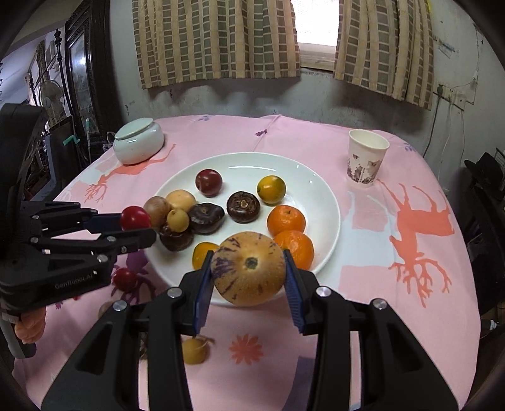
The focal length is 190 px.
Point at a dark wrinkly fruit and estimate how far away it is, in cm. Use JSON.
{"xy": [205, 216], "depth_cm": 23.3}
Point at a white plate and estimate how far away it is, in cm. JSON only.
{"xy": [240, 170], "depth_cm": 32.5}
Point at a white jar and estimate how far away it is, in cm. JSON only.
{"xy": [139, 139], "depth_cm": 37.5}
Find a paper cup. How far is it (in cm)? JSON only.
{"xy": [369, 147], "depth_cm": 23.6}
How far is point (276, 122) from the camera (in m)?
0.471
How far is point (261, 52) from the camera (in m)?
0.635
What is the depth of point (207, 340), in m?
0.153
